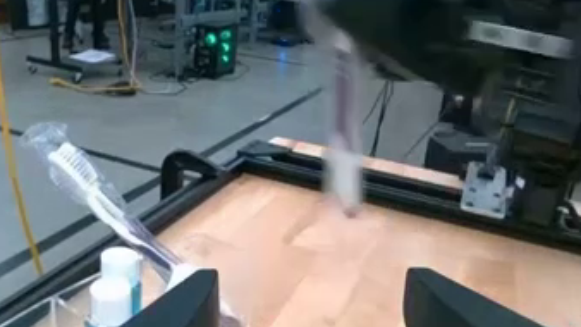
Input: What's the planar correction from the current tool axis to the white cap located at (109,293)?
Output: left by 97 mm, down by 112 mm
Input: how far forward must the claw go to be level with the white cap located at (109,293)
Output: ~187 mm
